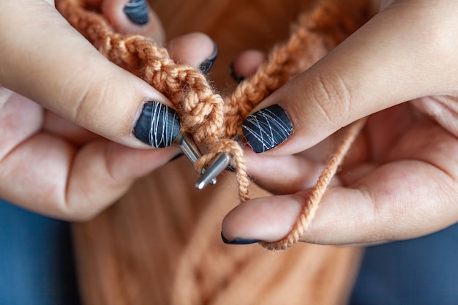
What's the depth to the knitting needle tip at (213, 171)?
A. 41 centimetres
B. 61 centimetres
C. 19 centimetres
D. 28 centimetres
C
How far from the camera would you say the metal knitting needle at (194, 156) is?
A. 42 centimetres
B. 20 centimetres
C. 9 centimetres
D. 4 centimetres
B
